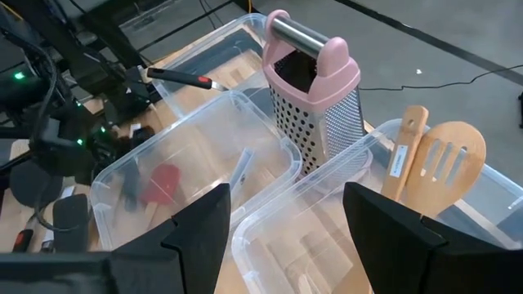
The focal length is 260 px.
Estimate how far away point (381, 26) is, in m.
2.037
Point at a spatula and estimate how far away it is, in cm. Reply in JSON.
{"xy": [435, 189], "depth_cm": 26.1}
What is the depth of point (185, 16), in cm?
306.0
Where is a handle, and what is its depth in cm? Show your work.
Pixel: (166, 74)
Edges: (147, 71), (212, 84)
Size in pixels = sqrt((212 - 147)^2 + (84 - 71)^2) = 66 px
Actual size: about 11.9 cm
Distance from the camera = focal length * actual size / size in pixels = 260 * 11.9 / 66 = 46.9 cm
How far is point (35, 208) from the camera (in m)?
0.571
